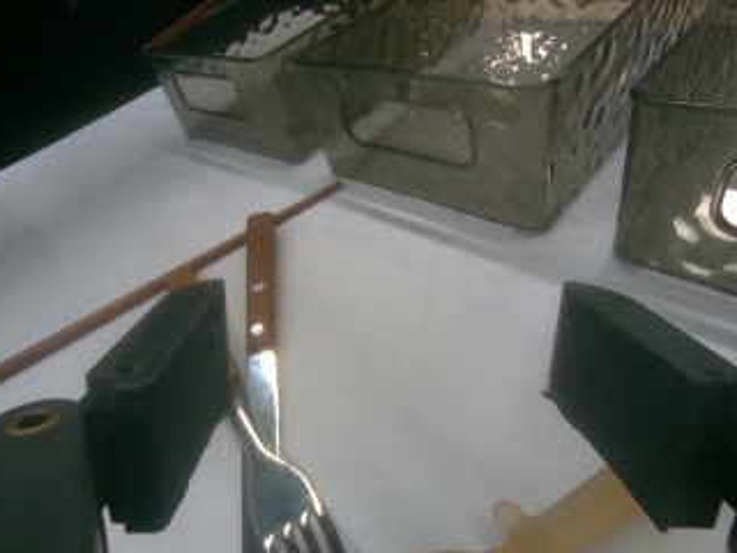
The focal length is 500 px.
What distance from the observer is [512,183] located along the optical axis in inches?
9.18

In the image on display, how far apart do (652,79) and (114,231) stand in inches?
12.70

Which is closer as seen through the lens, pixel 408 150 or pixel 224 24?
pixel 408 150

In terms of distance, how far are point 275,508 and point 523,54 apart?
0.371m

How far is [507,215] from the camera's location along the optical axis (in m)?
0.249

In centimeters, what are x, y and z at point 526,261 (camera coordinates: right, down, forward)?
(7.3, -0.7, 23.7)

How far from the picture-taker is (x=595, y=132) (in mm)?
247

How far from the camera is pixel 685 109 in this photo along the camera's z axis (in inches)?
6.58

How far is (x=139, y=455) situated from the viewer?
0.214 ft

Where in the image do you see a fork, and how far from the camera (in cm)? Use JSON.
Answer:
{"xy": [279, 482], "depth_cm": 18.0}

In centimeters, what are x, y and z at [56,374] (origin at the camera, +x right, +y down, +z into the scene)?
(-16.1, 5.1, 24.9)

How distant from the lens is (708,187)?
0.178 metres

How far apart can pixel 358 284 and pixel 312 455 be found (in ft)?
0.296

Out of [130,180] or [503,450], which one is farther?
[130,180]

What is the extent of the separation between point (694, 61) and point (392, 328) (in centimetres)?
16.7

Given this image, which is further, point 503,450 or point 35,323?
point 35,323

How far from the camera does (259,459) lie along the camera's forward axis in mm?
187

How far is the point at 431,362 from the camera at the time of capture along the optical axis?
208 millimetres
